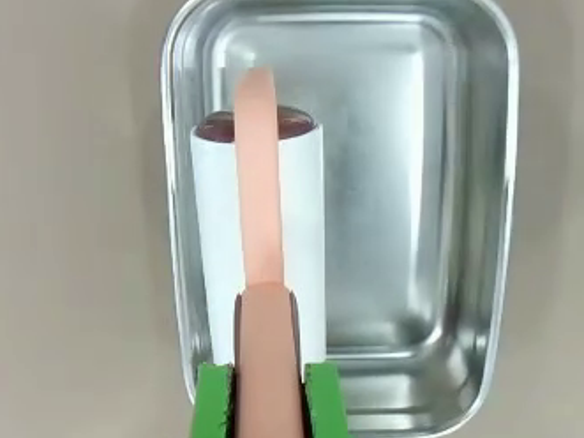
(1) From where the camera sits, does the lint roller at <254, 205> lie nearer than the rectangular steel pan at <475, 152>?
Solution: Yes.
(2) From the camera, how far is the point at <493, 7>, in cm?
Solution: ~21.2 cm.
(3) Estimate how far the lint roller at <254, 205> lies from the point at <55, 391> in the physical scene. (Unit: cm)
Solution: ~22.1 cm.
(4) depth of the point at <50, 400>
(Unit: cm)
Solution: ~32.8 cm.
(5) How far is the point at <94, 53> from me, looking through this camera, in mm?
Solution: ~275 mm.
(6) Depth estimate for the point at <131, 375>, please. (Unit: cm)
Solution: ~32.1 cm.
